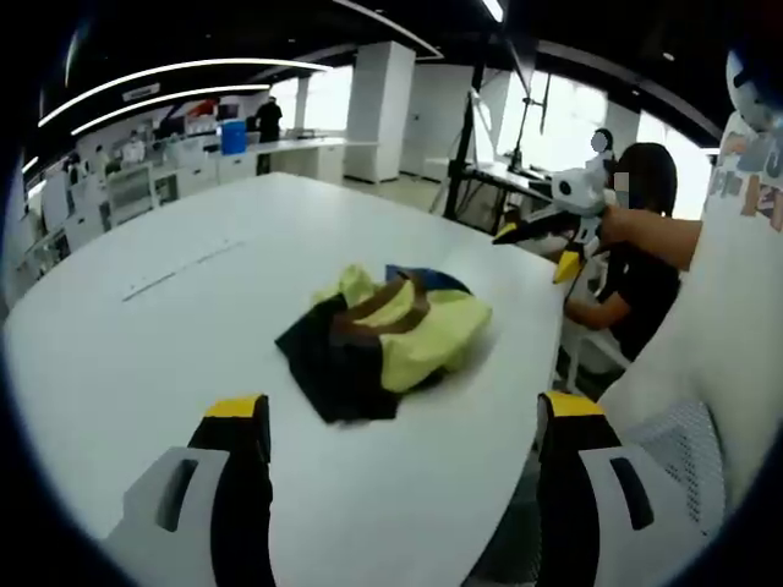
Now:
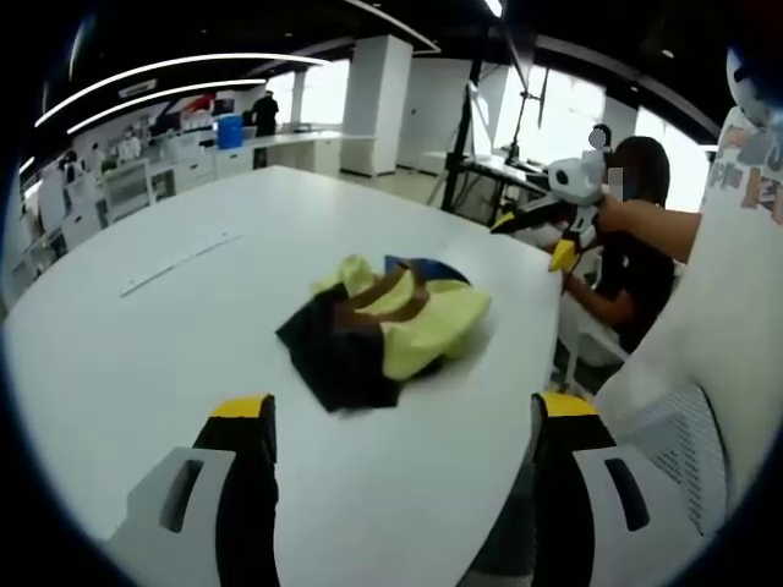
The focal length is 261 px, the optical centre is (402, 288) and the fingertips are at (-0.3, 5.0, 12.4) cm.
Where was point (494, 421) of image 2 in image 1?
[494, 433]
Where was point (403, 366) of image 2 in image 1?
[401, 378]
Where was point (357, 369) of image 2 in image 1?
[356, 380]
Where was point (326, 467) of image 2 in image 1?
[323, 477]
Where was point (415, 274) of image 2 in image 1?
[415, 284]
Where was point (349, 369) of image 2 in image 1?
[347, 381]
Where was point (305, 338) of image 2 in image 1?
[304, 348]
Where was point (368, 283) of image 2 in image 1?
[368, 293]
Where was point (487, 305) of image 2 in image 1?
[488, 316]
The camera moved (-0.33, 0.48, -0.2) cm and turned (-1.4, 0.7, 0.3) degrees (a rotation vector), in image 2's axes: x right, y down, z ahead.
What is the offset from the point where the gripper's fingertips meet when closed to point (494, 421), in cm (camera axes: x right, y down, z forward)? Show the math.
Same point in image 1: (494, 433)
Lens distortion: too large to triangulate
Depth by eye ≈ 21.7 cm
Right of the camera ≈ 9.0 cm
Down from the camera ≈ 12.9 cm
From the fingertips = (right, down, depth) - fingertips = (9.0, 12.9, 21.7) - (-0.3, 5.0, 12.4) = (9.3, 7.9, 9.3) cm
Is that point where the fingertips would close? no
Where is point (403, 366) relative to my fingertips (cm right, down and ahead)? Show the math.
Same point in image 1: (401, 378)
Lens distortion: small
Without the rotation = (401, 378) rotated by (1.4, -0.7, -0.3) degrees = (398, 371)
Parallax in x = 398 - 403 = -5 px, too small to triangulate
Depth by eye ≈ 23.4 cm
Right of the camera ≈ 0.1 cm
Down from the camera ≈ 7.2 cm
From the fingertips = (right, down, depth) - fingertips = (0.1, 7.2, 23.4) - (-0.3, 5.0, 12.4) = (0.4, 2.2, 11.0) cm
Is that point where the fingertips would close? no
